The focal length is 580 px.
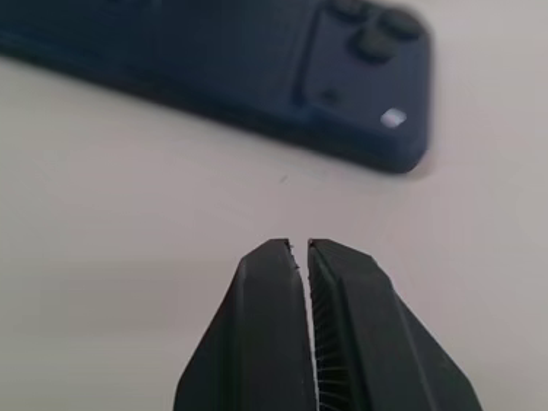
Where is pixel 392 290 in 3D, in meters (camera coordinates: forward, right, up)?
(0.077, 0.016, -0.011)

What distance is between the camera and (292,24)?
0.643ft

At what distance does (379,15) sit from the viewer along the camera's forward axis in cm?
20.8

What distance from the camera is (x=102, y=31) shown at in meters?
0.174

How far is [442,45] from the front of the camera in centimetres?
22.2

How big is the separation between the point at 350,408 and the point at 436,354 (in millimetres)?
14

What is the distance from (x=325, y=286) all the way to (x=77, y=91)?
0.117 metres

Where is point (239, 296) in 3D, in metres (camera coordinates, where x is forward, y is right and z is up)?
(0.074, -0.004, -0.012)

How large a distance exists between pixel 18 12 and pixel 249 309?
142 mm

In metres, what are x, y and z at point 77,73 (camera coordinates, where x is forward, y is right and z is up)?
(0.169, -0.058, 0.039)

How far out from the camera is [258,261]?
0.083 meters

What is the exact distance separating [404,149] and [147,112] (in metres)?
0.076

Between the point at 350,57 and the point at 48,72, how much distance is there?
9.5 cm

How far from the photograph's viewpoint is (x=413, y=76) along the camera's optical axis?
0.627ft

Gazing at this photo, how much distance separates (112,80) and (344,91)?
70 millimetres

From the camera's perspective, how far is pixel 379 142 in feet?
0.567

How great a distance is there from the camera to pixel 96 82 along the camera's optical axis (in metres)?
0.169

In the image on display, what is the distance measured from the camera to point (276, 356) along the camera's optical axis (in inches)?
2.55
